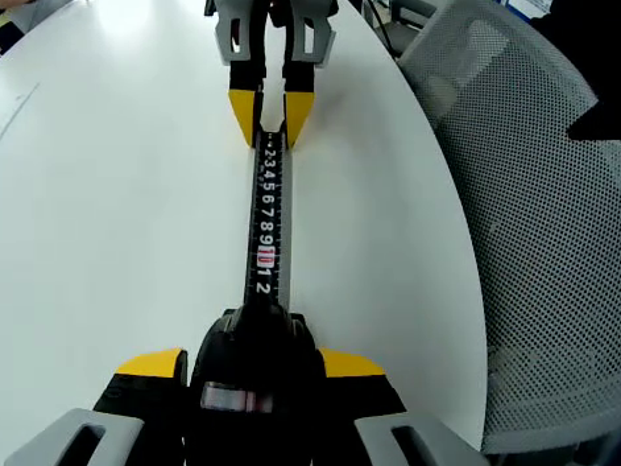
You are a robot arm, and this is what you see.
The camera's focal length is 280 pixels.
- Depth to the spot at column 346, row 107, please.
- 26.2 centimetres
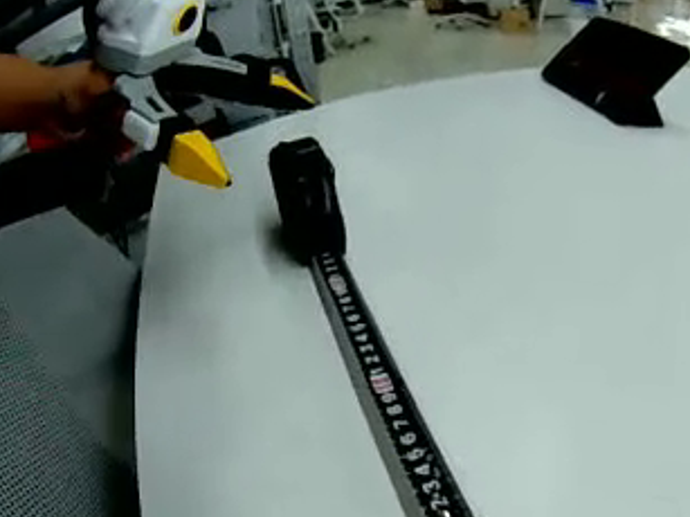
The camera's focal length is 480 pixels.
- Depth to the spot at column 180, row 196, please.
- 55.6 centimetres
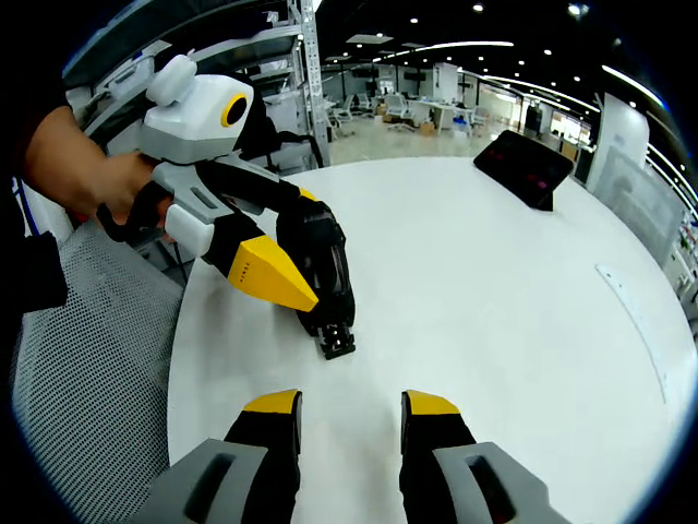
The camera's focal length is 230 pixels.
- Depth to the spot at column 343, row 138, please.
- 310.6 centimetres
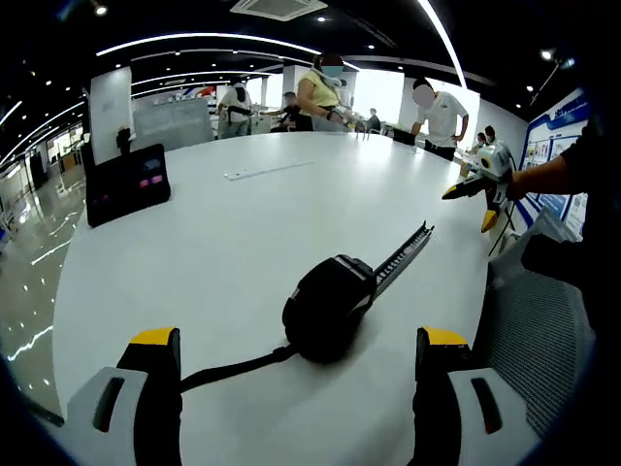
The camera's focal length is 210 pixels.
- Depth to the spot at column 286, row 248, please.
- 30.4 centimetres
